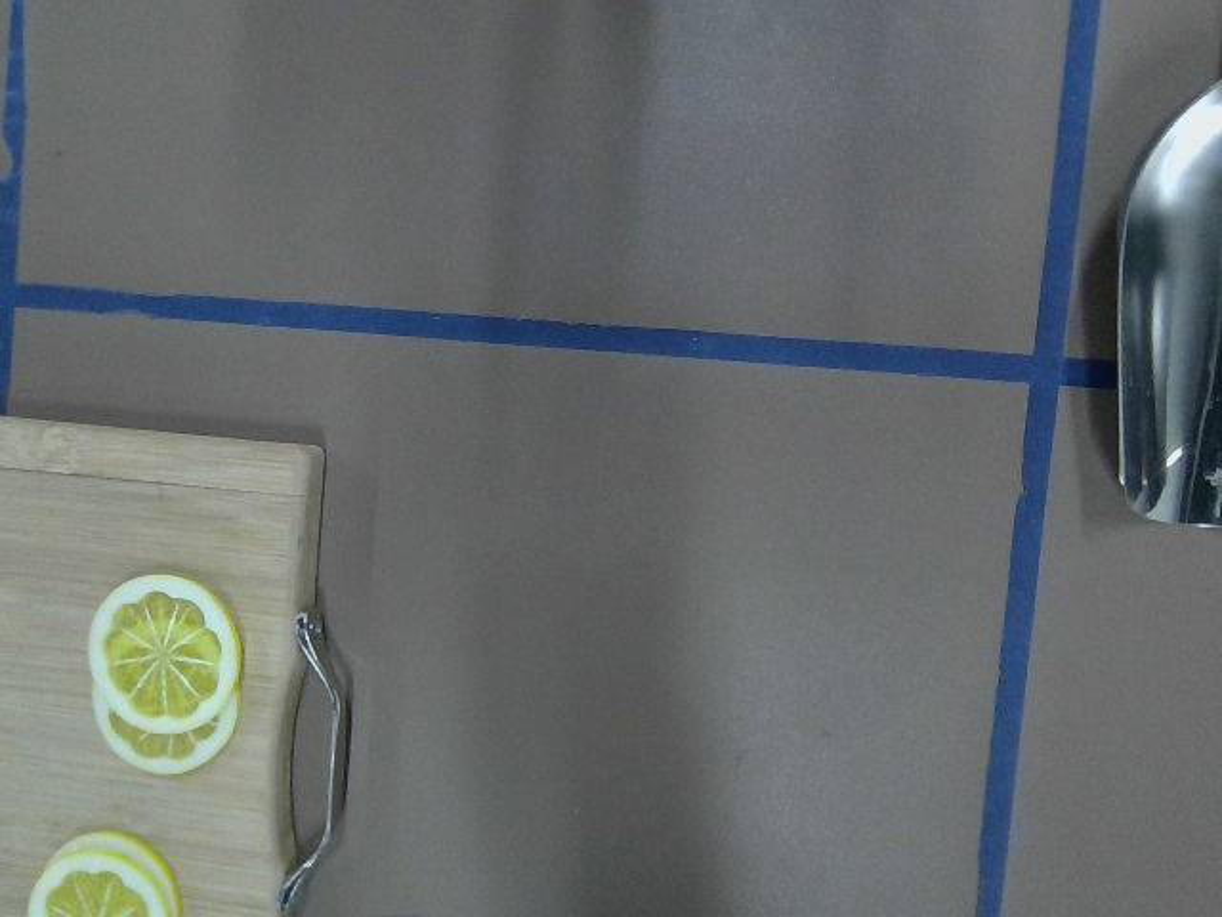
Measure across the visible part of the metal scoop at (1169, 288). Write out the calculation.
True span ≈ 13.1 cm
Opposite edges: (1169, 123), (1169, 522)
Span in the image = 522 - 123 = 399 px
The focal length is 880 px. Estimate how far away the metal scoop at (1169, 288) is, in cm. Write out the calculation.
Distance from the camera = focal length * true span / span in the image = 880 * 13.1 / 399 = 28.9 cm
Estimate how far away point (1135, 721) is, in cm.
31.3
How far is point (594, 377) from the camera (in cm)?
32.9
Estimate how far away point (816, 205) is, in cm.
31.7
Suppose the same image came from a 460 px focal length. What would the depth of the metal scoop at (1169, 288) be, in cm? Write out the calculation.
Distance from the camera = focal length * true span / span in the image = 460 * 13.1 / 399 = 15.1 cm
